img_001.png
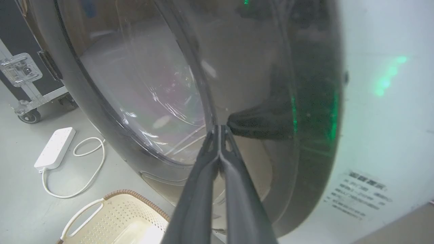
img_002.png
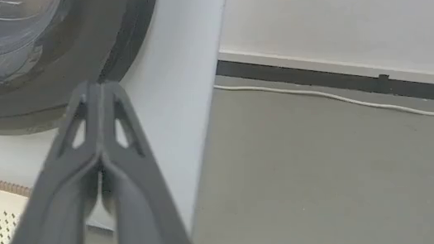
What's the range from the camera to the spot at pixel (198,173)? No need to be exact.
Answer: 55 centimeters, roughly.
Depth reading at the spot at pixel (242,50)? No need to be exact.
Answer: It's roughly 106 centimeters from the lens.
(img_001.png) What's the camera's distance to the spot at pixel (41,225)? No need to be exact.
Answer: 52 centimeters, roughly.
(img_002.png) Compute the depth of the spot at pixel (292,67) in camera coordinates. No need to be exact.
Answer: Approximately 107 centimeters.
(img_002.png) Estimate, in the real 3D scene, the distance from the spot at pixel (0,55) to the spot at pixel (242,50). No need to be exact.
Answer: 70 centimeters
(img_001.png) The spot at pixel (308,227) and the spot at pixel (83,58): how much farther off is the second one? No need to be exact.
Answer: Around 14 centimeters, I think.
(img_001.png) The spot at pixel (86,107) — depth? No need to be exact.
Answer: The depth is 34 centimeters.
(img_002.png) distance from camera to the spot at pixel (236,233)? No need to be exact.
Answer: 73 centimeters, roughly.
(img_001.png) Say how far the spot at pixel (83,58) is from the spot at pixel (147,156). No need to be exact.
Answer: 22 centimeters
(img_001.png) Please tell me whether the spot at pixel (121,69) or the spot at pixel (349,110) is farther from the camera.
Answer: The spot at pixel (121,69) is the farther one.
